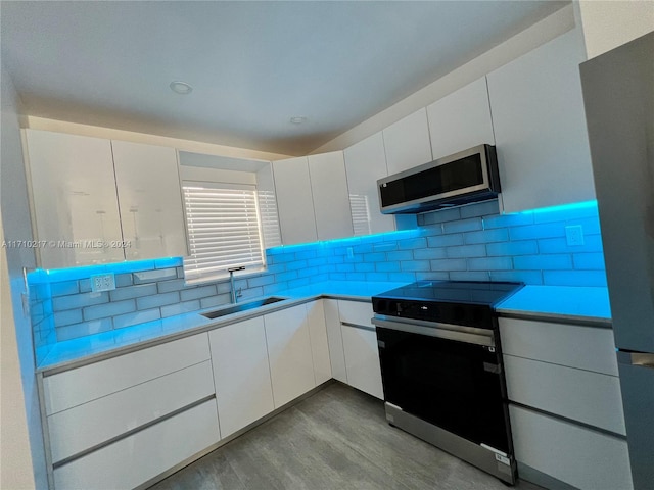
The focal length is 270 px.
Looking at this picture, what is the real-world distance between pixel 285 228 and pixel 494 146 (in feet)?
5.69

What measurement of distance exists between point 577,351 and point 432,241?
1.22 metres

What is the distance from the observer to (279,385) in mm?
2135

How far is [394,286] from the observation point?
2412 mm

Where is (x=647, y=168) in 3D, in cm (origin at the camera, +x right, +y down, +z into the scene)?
(90, -21, 76)

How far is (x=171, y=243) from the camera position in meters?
1.92

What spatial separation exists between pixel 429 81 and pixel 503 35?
49 cm

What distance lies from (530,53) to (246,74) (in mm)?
1552

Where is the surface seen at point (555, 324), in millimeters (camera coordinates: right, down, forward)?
(1025, 355, 1216)

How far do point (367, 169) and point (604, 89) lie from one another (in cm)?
156

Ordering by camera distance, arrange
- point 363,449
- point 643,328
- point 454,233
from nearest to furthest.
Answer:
point 643,328
point 363,449
point 454,233

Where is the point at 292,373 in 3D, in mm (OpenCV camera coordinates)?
(-280, 1050, 2219)

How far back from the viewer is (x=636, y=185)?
787mm

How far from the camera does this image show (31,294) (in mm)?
1338

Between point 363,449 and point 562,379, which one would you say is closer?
point 562,379

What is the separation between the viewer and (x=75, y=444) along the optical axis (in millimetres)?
1370

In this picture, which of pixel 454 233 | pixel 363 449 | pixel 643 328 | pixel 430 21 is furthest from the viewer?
pixel 454 233

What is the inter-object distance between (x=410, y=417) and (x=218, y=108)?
8.27 ft

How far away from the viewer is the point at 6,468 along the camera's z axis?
0.92 m

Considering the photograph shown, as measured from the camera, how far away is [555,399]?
4.05 ft

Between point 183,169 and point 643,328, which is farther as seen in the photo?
point 183,169

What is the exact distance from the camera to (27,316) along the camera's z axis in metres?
1.19

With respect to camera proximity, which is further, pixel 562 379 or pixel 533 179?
pixel 533 179
